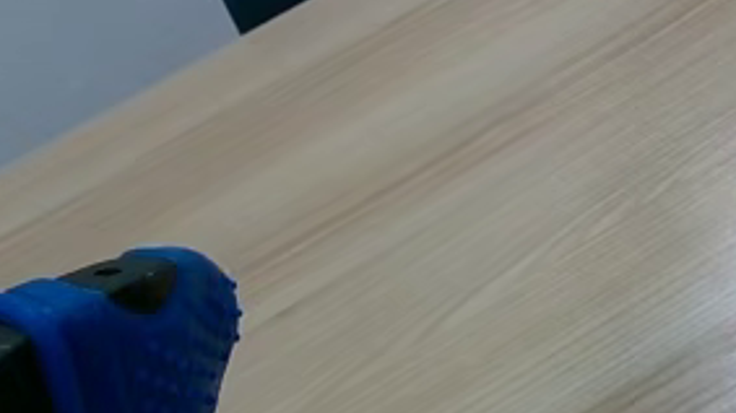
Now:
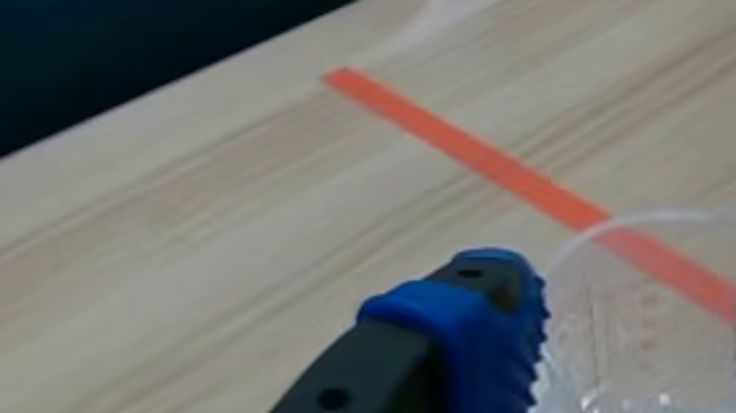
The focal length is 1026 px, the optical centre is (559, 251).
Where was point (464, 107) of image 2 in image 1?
out of view
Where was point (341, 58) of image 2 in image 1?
out of view
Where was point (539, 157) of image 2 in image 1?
out of view
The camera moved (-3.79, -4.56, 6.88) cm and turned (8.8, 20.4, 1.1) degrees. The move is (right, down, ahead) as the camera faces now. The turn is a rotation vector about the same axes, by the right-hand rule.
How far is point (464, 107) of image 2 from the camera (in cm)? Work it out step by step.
Match in image 1: out of view, so can't triangulate
Estimated depth ≈ 56.2 cm
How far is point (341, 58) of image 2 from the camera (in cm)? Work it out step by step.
Match in image 1: out of view, so can't triangulate
Estimated depth ≈ 60.7 cm
